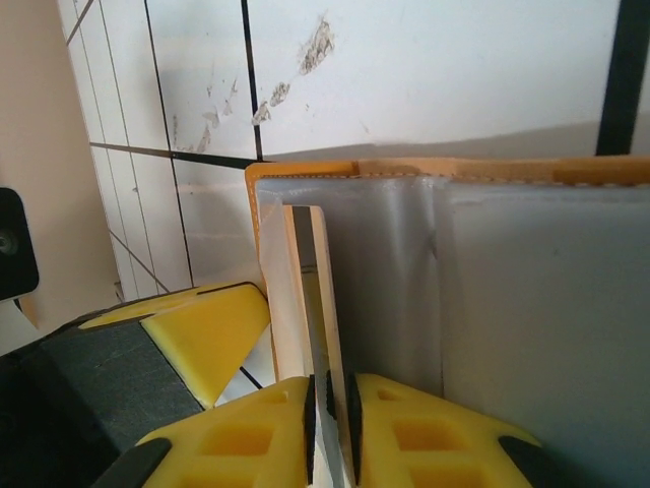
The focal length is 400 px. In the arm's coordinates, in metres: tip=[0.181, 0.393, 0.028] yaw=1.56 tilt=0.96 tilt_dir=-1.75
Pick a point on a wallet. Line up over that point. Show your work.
Wallet: at (305, 168)
Going straight down, the gripper lands at: (333, 396)
Offset right in the image ≈ -0.028 m
Offset up in the image ≈ 0.049 m
Image right, in the arm's axes = (cos(yaw), sin(yaw)) = (cos(1.56), sin(1.56)) = (0.011, 1.000)
Image up, in the arm's axes = (-sin(yaw), cos(yaw)) = (-1.000, 0.011)
Move = offset right × image right + offset up × image up = -0.028 × (0.011, 1.000) + 0.049 × (-1.000, 0.011) = (-0.049, -0.027) m
New position = tip + move = (0.181, 0.393) + (-0.049, -0.027) = (0.132, 0.366) m
Distance to move = √((-0.049)² + (-0.027)²) = 0.056 m
Lined up before the move (within 0.02 m)? 0.056 ≥ 0.02, so no
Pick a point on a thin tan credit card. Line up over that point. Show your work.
Thin tan credit card: at (324, 276)
Going straight down, the gripper lands at: (333, 396)
Offset right in the image ≈ 0.002 m
Offset up in the image ≈ 0.031 m
Image right, in the arm's axes = (cos(yaw), sin(yaw)) = (cos(1.56), sin(1.56)) = (0.011, 1.000)
Image up, in the arm's axes = (-sin(yaw), cos(yaw)) = (-1.000, 0.011)
Move = offset right × image right + offset up × image up = 0.002 × (0.011, 1.000) + 0.031 × (-1.000, 0.011) = (-0.031, 0.002) m
New position = tip + move = (0.181, 0.393) + (-0.031, 0.002) = (0.150, 0.395) m
Distance to move = √((-0.031)² + 0.002²) = 0.031 m
Lined up before the move (within 0.02 m)? 0.031 ≥ 0.02, so no
